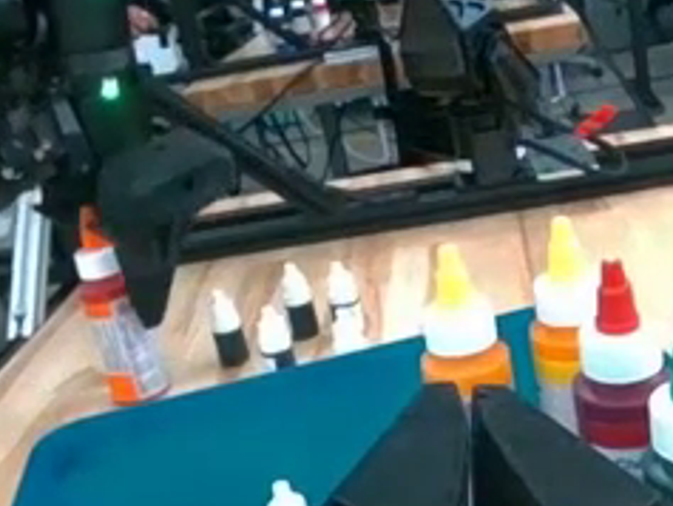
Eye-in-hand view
camera depth of pixel (x=52, y=319) ... 73.3cm
Euclidean pixel (x=347, y=447)–pixel (x=52, y=319) ... 39.4cm
dist pixel (x=538, y=129) to pixel (x=222, y=496) ... 49.9cm
